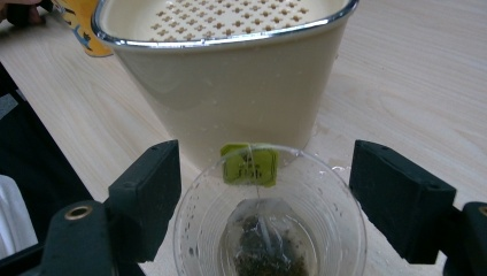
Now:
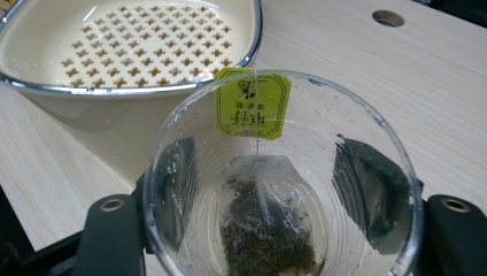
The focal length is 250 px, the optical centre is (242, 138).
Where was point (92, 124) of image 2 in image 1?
[190, 89]
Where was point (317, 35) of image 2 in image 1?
[364, 16]
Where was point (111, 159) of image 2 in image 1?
[195, 135]
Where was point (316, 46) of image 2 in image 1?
[365, 26]
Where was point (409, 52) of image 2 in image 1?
[472, 20]
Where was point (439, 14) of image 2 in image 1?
out of view
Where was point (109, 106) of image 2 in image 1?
[218, 59]
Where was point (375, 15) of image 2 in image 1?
out of view
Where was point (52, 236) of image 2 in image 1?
hidden
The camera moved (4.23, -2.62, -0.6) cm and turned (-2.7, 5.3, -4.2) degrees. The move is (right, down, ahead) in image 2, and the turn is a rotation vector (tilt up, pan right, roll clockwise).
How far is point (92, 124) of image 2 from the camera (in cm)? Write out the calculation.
Match in image 1: (190, 89)
Lens distortion: small
Corrected for the turn = (190, 89) rotated by (2.7, -5.3, 4.2) degrees = (169, 71)
Parallax in x = 169 - 92 = 77 px
Pixels from centre = 169 - 242 = -73 px
Depth = (focal length · move right - pixels from centre · move ahead) / parallax = (250 · 4.23 - (-73) · (-0.6)) / 77 = (1057.5 - 43.8) / 77 = 1013.7 / 77 = 13.2 cm
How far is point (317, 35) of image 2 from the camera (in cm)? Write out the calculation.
Match in image 1: (364, 16)
Lens distortion: small
Corrected for the turn = (364, 16) rotated by (2.7, -5.3, 4.2) degrees = (348, 15)
Parallax in x = 348 - 317 = 31 px
Pixels from centre = 348 - 242 = 106 px
Depth = (focal length · move right - pixels from centre · move ahead) / parallax = (250 · 4.23 - 106 · (-0.6)) / 31 = (1057.5 - (-63.6)) / 31 = 1121.1 / 31 = 36.2 cm
